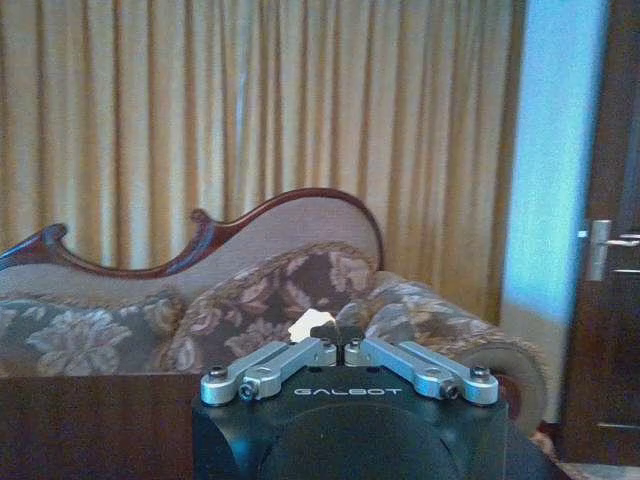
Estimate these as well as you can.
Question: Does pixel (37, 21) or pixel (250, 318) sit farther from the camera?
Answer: pixel (37, 21)

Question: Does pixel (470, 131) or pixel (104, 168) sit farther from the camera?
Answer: pixel (470, 131)

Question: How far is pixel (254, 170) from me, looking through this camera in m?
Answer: approx. 2.14 m

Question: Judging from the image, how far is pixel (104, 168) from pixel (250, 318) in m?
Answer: approx. 1.25 m

